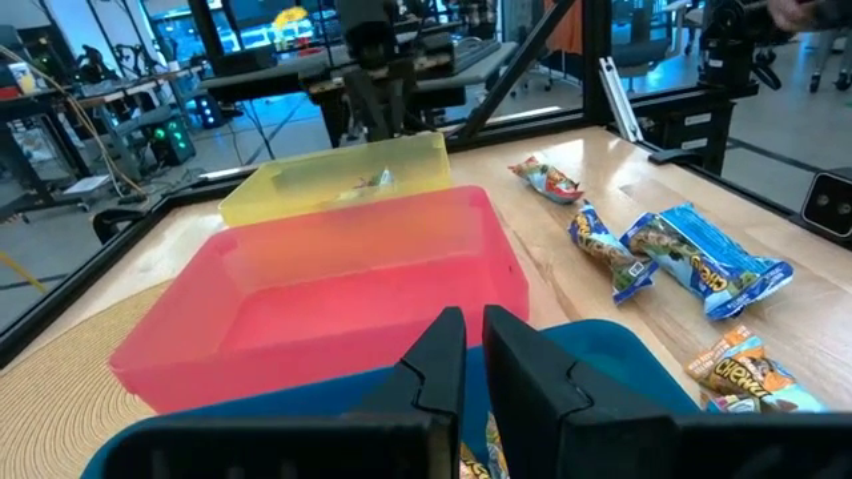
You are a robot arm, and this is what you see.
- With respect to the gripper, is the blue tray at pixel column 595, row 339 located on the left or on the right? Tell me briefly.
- Right, that's it.
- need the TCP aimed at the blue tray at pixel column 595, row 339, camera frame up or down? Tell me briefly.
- The gripper should go down.
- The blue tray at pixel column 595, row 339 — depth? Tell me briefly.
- I'd estimate 8.5 inches.
